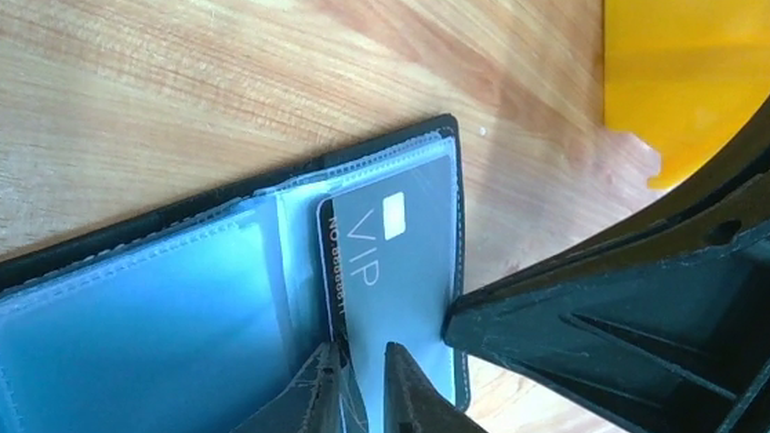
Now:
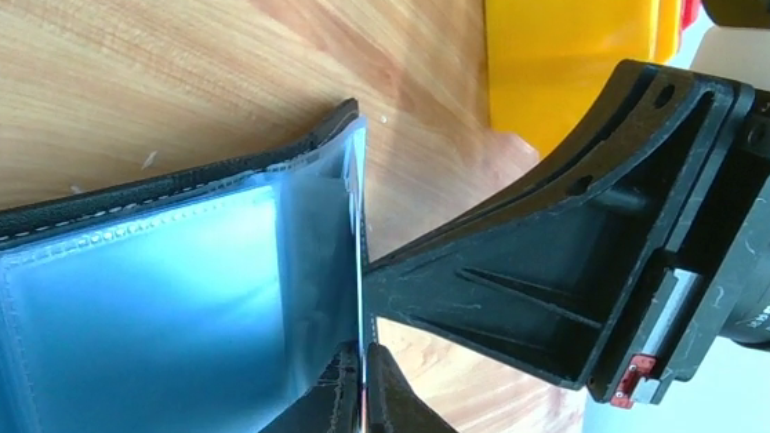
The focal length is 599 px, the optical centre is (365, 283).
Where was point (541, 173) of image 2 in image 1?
[673, 205]
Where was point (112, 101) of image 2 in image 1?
[175, 145]
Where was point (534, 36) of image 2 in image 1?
[662, 24]
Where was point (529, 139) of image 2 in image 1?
[649, 140]
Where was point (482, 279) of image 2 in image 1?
[590, 322]
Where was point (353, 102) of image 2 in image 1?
[449, 117]
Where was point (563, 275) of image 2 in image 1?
[690, 321]
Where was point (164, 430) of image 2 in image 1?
out of view
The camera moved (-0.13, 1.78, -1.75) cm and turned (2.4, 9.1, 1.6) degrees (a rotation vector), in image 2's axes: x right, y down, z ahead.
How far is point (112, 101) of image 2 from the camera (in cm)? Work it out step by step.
Same point in image 1: (175, 145)
Lens distortion: small
Without the rotation = (175, 145) rotated by (-2.4, -9.1, -1.6) degrees = (62, 170)
Parallax in y = 170 − 101 = 69 px
Pixels from centre = 170 − 283 = -113 px
Depth = (focal length × move down − pixels from centre × move ahead) / parallax = (599 × 1.78 − (-113) × (-1.75)) / 69 = (1066.22 − 197.75) / 69 = 868.47 / 69 = 12.6 cm
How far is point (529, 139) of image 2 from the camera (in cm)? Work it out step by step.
Same point in image 1: (649, 140)
Lens distortion: small
Without the rotation = (649, 140) rotated by (-2.4, -9.1, -1.6) degrees = (534, 168)
Parallax in y = 168 − 139 = 29 px
Pixels from centre = 168 − 283 = -115 px
Depth = (focal length × move down − pixels from centre × move ahead) / parallax = (599 × 1.78 − (-115) × (-1.75)) / 29 = (1066.22 − 201.25) / 29 = 864.97 / 29 = 29.8 cm
